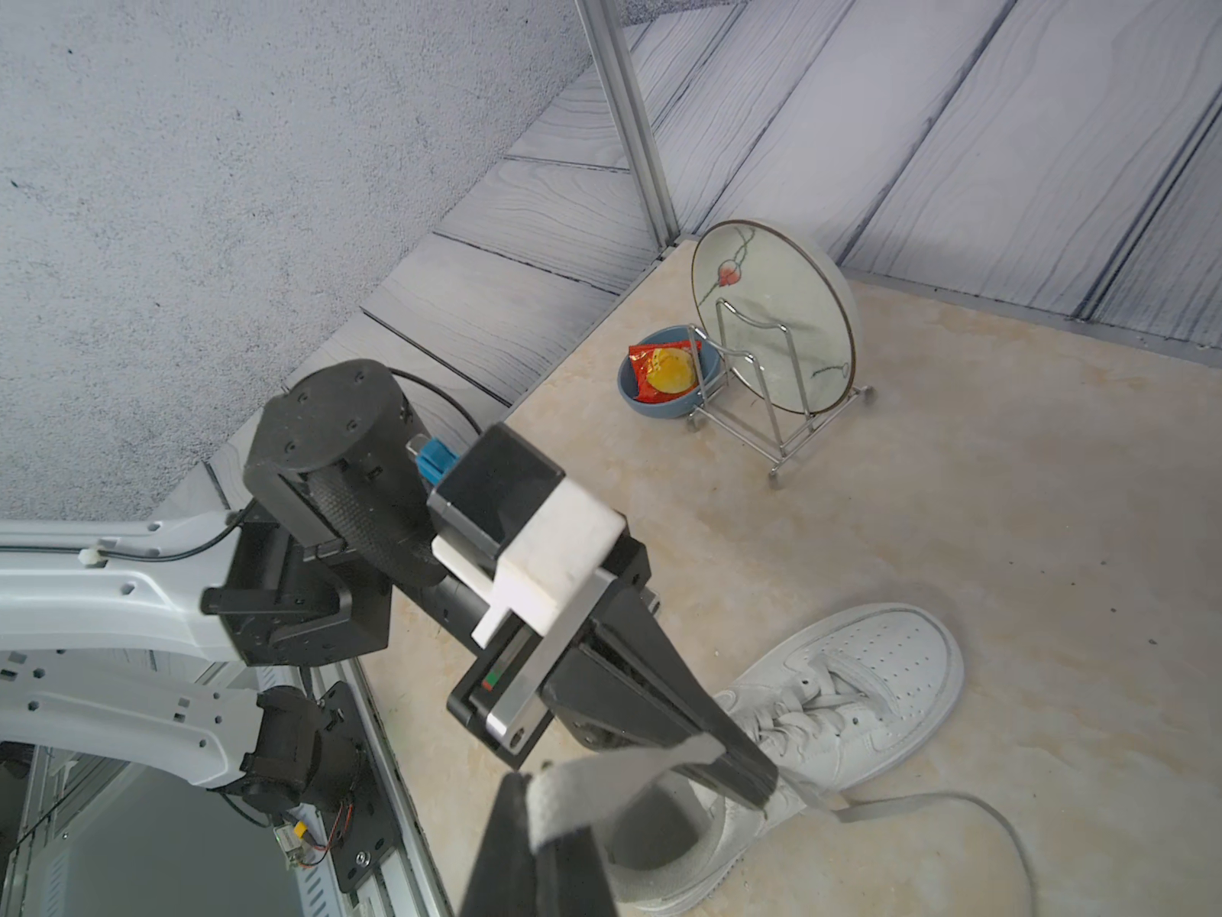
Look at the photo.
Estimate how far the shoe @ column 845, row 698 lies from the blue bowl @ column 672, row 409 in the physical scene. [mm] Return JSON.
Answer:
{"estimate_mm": 317}
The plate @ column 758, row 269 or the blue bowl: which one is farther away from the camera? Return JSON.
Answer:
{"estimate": "blue bowl"}
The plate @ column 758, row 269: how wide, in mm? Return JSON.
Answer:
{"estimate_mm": 167}
